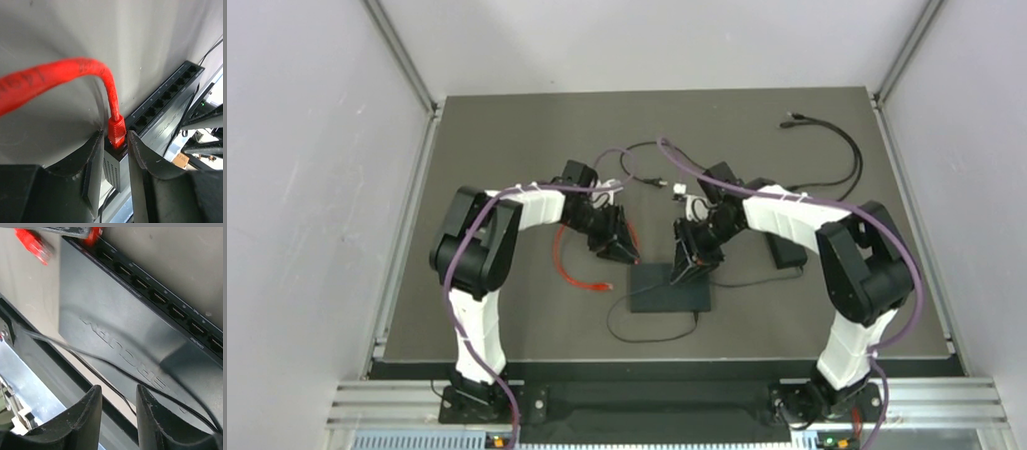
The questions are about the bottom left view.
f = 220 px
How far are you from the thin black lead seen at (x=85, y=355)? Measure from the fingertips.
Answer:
7 cm
